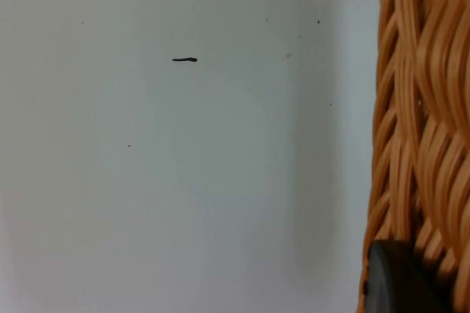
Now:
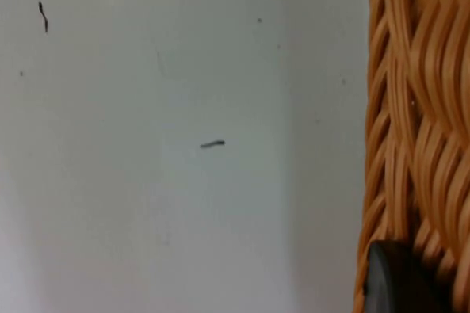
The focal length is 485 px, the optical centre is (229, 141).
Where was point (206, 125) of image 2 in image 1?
[181, 40]
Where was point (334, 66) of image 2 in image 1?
[311, 4]
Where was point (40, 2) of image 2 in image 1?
out of view
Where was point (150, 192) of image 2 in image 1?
[119, 96]
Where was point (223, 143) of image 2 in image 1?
[197, 61]
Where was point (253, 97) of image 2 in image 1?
[230, 20]
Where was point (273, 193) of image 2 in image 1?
[238, 118]
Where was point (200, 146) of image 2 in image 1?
[173, 60]
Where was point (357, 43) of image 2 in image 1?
out of view
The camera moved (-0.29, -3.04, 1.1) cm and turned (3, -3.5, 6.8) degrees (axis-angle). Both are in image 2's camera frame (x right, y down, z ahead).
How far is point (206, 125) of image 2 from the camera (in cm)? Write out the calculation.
Same point in image 1: (181, 40)
Lens distortion: small
With the camera's turn undone = (181, 40) rotated by (-3, 3.5, -6.8) degrees = (201, 71)
Disparity in y = 71 - 125 = -54 px
Pixels from centre = 71 - 141 = -70 px
Depth = (focal length * move down - pixels from centre * move ahead) / disparity = (485 * (-3.04) - (-70) * 1.1) / (-54) = (-1474.4 - (-77)) / (-54) = -1397.4 / (-54) = 25.9 cm
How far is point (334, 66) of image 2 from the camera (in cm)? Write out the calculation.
Same point in image 1: (311, 4)
Lens distortion: small
With the camera's turn undone = (311, 4) rotated by (-3, 3.5, -6.8) degrees = (325, 19)
Disparity in y = 19 - 66 = -47 px
Pixels from centre = 19 - 141 = -122 px
Depth = (focal length * move down - pixels from centre * move ahead) / disparity = (485 * (-3.04) - (-122) * 1.1) / (-47) = (-1474.4 - (-134.2)) / (-47) = -1340.2 / (-47) = 28.5 cm
